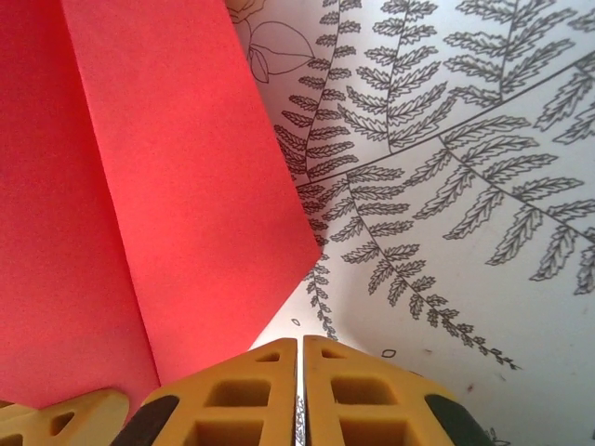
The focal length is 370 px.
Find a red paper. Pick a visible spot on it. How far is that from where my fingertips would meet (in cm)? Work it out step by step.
Where the fingertips would meet: at (300, 355), depth ≈ 9.4 cm
Red paper: at (219, 246), depth ≈ 9.8 cm
Forward = object depth − fingertip depth = 9.8 − 9.4 = 0.4 cm
Right of the fingertips ≈ -2.2 cm
Down from the fingertips ≈ -2.8 cm
Straight-line distance = √(forward² + right² + down²) = √(0.4² + (-2.2)² + (-2.8)²) = 3.6 cm
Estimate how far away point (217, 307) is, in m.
0.109
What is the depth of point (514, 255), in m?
0.071
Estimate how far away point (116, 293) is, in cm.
9.7
